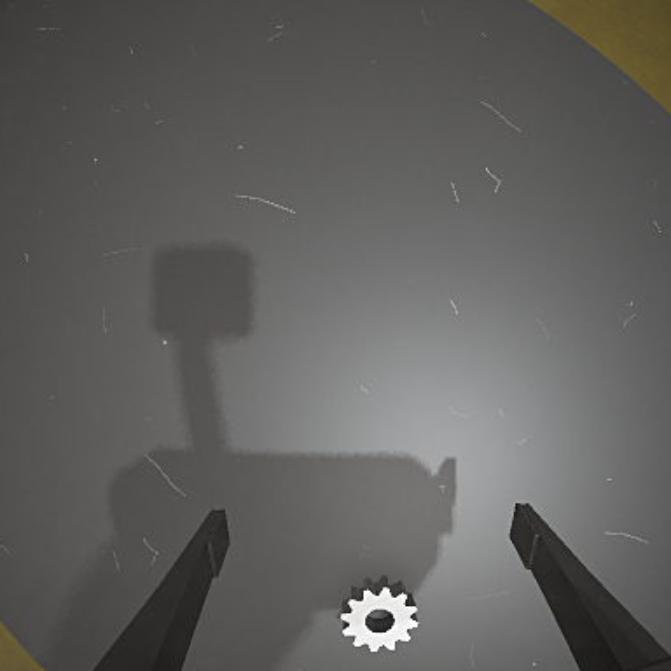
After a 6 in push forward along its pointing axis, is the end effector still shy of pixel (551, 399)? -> No.
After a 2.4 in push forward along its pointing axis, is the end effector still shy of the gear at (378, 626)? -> No.
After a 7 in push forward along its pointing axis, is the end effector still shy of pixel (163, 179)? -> No.
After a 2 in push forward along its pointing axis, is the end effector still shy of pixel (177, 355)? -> Yes.
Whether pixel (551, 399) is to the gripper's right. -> Yes.
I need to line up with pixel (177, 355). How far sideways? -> Left 3.7 in.
